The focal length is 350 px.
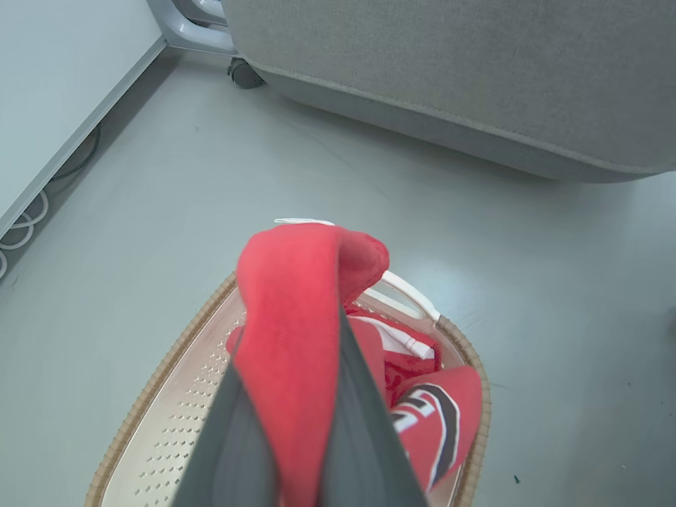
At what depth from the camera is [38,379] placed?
419mm

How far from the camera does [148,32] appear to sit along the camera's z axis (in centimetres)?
54.7

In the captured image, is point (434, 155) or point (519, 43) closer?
point (519, 43)

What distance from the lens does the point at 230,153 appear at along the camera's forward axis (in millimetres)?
557

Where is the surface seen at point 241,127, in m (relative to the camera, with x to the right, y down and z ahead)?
(-0.168, -0.220, 0.579)

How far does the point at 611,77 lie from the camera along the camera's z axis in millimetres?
290

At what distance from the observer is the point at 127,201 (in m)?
0.528

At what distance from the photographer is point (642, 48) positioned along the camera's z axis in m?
0.264

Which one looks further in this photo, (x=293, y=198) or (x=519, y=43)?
(x=293, y=198)

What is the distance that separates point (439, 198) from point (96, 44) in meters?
0.561

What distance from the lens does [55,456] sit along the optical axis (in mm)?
382

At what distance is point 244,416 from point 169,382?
0.264m

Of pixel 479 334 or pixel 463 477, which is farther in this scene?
pixel 479 334

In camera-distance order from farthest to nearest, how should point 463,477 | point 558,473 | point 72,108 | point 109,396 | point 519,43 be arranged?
point 72,108
point 109,396
point 558,473
point 519,43
point 463,477

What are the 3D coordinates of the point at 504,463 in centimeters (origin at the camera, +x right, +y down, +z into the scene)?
(17.0, 21.5, 37.1)

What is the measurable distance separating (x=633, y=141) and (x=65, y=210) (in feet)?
2.470

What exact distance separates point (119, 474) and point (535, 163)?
509mm

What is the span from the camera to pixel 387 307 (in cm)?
30.3

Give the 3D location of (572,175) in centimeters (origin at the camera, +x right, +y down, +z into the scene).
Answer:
(26.3, -8.8, 40.8)

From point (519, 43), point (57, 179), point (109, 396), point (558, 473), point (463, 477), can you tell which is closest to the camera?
point (463, 477)

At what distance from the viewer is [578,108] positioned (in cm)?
32.4

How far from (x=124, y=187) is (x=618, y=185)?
73.7 centimetres

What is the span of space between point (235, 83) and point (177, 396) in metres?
0.558
